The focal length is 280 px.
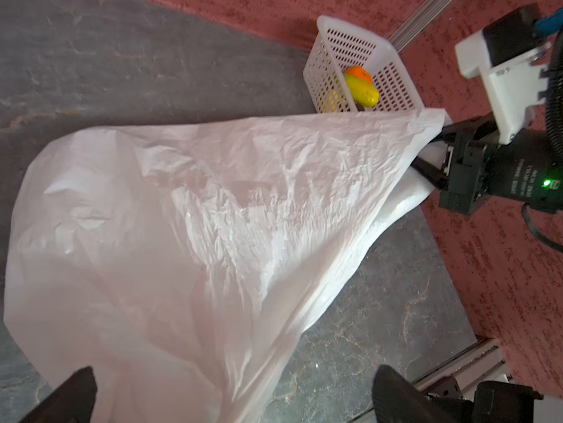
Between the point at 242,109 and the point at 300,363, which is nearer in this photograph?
the point at 300,363

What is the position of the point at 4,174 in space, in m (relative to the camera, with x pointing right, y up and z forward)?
(-0.311, 0.040, 0.270)

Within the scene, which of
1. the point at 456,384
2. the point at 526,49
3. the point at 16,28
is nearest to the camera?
the point at 526,49

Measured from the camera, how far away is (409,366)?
21.00 inches

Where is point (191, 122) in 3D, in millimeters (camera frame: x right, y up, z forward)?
(-150, 136, 450)

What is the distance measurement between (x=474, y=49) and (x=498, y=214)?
1.823ft

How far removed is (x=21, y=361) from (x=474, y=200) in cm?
44.6

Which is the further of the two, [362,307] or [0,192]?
[362,307]

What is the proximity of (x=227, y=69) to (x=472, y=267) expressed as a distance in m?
0.702

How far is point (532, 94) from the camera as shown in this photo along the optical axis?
0.270 m

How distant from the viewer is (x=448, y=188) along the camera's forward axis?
294mm

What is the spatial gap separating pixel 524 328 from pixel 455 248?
19.2 centimetres

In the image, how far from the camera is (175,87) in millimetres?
459

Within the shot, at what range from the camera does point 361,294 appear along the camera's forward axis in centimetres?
53.0

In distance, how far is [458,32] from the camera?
2.507 ft

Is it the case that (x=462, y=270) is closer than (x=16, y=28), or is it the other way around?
(x=16, y=28)

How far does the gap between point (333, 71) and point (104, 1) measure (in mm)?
422

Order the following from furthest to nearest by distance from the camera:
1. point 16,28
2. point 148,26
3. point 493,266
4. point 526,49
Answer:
point 493,266 > point 148,26 > point 16,28 > point 526,49

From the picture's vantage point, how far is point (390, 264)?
2.002ft

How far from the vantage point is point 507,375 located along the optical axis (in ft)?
2.290

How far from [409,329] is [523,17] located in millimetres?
472

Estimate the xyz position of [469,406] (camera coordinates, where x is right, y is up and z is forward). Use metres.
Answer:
(0.254, -0.252, 0.429)

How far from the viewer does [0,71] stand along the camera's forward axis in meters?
0.305
